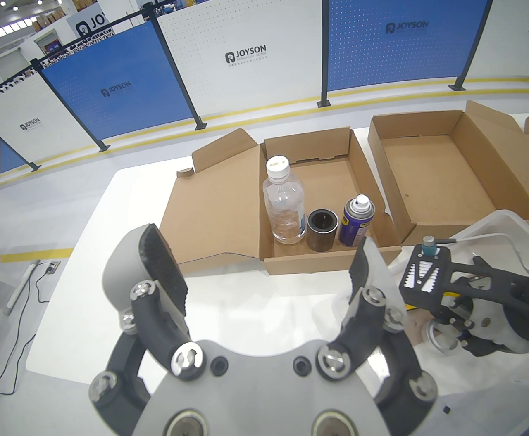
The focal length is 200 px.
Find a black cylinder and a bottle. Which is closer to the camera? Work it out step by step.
Black cylinder: at (322, 223), depth ≈ 33.6 cm
Bottle: at (282, 188), depth ≈ 29.5 cm
Compare the depths: 29.5 < 33.6
Closer: bottle
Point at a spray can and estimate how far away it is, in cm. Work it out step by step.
Pixel: (358, 211)
Edge pixels: (343, 215), (368, 226)
Size in the image = sqrt((368 - 343)^2 + (226 - 215)^2) = 27 px
Physical size ≈ 4.0 cm
Depth = focal length * physical size / size in the image = 200 * 4.0 / 27 = 29.6 cm
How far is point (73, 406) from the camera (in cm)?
30.5
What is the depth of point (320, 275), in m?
0.35
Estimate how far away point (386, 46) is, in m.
1.74
